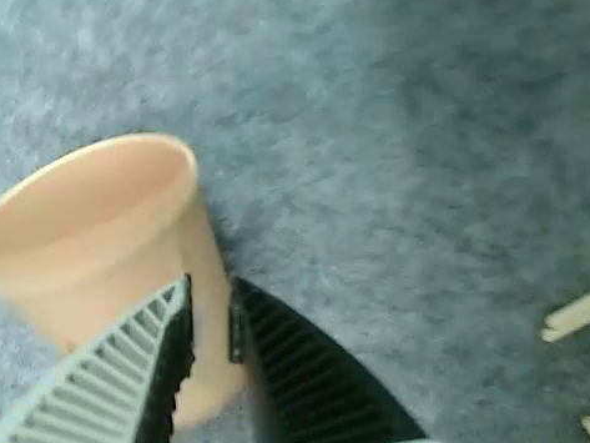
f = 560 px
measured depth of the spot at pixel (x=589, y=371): 24.2 centimeters.
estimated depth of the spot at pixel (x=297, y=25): 19.0 centimeters.
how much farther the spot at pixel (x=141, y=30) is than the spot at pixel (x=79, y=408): 9.8 centimeters.
